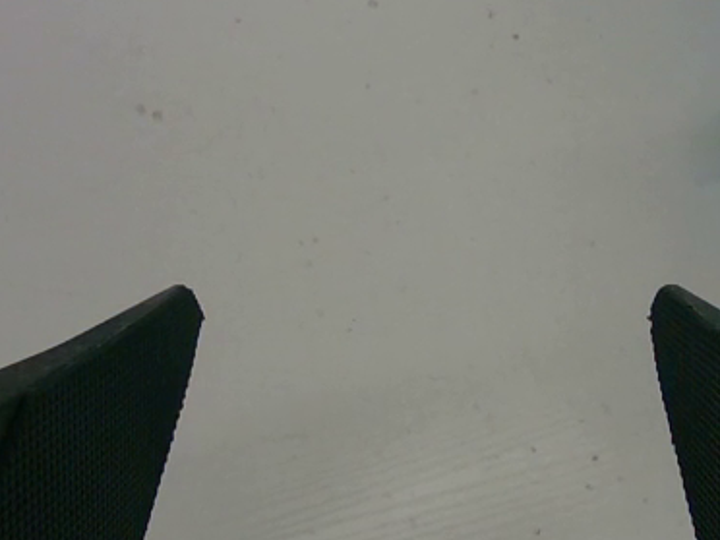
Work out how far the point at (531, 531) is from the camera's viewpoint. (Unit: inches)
14.6 in

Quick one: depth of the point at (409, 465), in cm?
38.2 cm

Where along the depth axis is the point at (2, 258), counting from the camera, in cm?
41.7 cm

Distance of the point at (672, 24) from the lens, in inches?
22.7 in

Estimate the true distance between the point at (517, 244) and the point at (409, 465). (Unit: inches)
5.9 in

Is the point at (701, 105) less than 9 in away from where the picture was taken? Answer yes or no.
no

